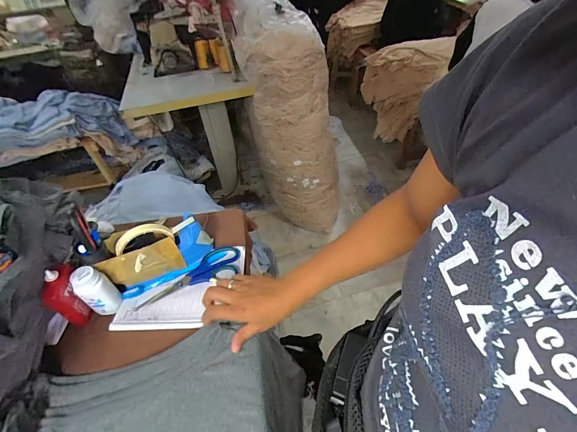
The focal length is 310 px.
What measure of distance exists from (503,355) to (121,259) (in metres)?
0.496

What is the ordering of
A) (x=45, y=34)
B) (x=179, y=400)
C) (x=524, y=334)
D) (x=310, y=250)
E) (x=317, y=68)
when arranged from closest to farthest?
(x=524, y=334) → (x=179, y=400) → (x=317, y=68) → (x=310, y=250) → (x=45, y=34)

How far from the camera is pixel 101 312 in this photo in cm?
50.5

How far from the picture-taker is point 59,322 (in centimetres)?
49.3

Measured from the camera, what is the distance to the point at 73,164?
2.180 m

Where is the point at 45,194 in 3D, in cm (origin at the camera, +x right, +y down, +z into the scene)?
(-42.4, -3.8, 53.3)

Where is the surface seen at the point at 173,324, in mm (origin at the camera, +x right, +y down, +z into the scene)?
(-184, 173, 488)

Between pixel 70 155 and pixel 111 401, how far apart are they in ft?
7.320

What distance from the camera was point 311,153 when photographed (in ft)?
4.532

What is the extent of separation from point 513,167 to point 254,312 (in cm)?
34.7

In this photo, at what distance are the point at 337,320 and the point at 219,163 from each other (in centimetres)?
102.2

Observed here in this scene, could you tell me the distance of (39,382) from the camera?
0.426m

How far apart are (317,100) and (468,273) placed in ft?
3.882

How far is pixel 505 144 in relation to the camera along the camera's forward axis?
17.4cm

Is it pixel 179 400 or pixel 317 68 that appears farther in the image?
pixel 317 68

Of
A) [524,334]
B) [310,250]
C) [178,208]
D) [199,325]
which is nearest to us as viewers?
[524,334]

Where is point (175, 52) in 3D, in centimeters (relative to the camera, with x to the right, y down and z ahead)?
(-48.8, -70.4, 131.6)

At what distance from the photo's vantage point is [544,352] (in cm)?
13.7

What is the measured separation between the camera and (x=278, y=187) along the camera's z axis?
149.7 cm

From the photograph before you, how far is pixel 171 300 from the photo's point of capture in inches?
20.37

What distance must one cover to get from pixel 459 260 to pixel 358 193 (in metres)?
1.715

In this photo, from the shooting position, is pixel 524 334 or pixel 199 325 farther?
pixel 199 325

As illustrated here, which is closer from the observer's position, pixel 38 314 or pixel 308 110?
pixel 38 314
